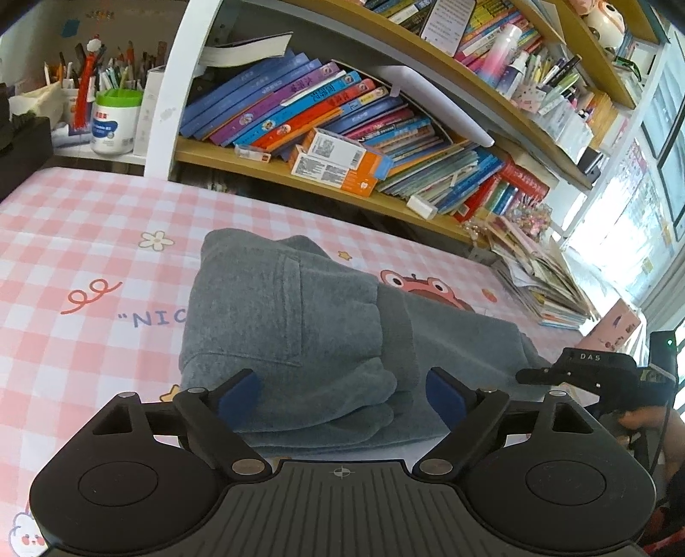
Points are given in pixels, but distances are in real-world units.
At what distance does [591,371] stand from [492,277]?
447mm

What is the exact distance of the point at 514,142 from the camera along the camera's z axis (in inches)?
24.19

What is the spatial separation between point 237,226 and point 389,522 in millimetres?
381

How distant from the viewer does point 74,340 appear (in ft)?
0.566

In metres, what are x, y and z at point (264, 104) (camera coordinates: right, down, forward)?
(-0.126, -0.302, 0.431)

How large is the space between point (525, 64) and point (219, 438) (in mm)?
729

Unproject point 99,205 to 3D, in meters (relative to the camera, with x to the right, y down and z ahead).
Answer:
(-0.293, -0.108, 0.290)

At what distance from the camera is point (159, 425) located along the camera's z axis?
7.9 cm

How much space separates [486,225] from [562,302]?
0.815 ft

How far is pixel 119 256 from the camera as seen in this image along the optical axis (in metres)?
0.253

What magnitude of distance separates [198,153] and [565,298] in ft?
2.453

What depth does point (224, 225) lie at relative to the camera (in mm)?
366

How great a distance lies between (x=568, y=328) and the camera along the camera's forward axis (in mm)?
639

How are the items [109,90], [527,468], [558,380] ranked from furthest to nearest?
[109,90]
[558,380]
[527,468]

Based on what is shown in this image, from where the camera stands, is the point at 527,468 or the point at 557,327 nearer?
the point at 527,468

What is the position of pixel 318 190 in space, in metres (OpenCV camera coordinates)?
(-0.041, -0.167, 0.494)

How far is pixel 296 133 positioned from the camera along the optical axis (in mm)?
466

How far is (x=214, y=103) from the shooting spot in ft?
1.341

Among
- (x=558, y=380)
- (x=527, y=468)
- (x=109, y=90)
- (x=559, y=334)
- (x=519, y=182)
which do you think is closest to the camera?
(x=527, y=468)

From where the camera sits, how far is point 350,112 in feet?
1.571

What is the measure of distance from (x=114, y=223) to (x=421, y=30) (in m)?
0.522

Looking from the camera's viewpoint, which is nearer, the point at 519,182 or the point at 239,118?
the point at 239,118

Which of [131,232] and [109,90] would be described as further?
[109,90]
